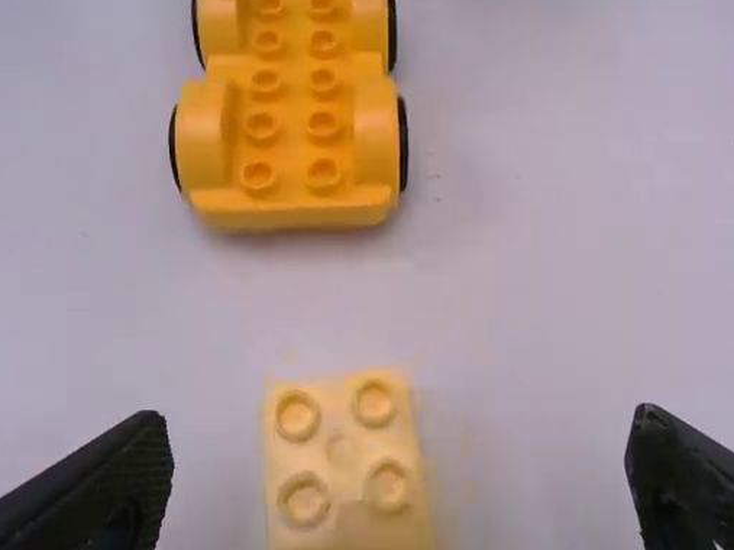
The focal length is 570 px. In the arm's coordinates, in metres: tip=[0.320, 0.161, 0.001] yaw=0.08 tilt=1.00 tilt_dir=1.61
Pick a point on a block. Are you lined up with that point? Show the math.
Block: pixel (346, 479)
Spot straight below the gripper: (391, 462)
Offset right in the picture ~ -0.008 m
Offset up in the picture ~ -0.002 m
Picture right, in the arm's axes = (cos(yaw), sin(yaw)) = (cos(0.08), sin(0.08)) = (0.997, 0.080)
Picture up, in the arm's axes = (-sin(yaw), cos(yaw)) = (-0.080, 0.997)
Move = offset right * picture right + offset up * picture up = -0.008 * (0.997, 0.080) + (-0.002) * (-0.080, 0.997) = (-0.008, -0.003) m
New position = tip + move = (0.320, 0.161) + (-0.008, -0.003) = (0.312, 0.158) m
Length of the move = sqrt((-0.008)**2 + (-0.003)**2) = 0.009 m
Lined up (within 0.02 m)? 0.009 < 0.02, so yes
